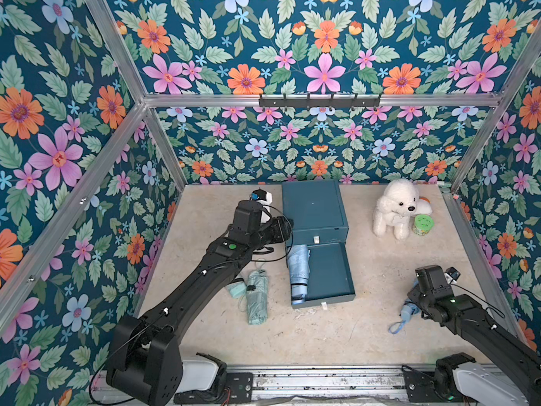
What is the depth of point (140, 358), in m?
0.446
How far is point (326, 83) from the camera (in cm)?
92.0
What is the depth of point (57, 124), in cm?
65.0
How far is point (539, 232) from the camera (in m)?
0.831
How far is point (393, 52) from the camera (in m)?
0.846
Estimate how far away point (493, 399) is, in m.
0.541
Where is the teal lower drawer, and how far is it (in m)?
(330, 279), 0.877 m
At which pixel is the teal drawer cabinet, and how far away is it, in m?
(316, 210), 0.858 m
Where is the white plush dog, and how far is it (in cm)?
(393, 209), 96.1 cm
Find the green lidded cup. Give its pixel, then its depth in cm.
(422, 224), 104.0 cm
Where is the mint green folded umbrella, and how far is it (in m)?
(257, 282), 0.888 m
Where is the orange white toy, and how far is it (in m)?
(424, 207), 1.093 m
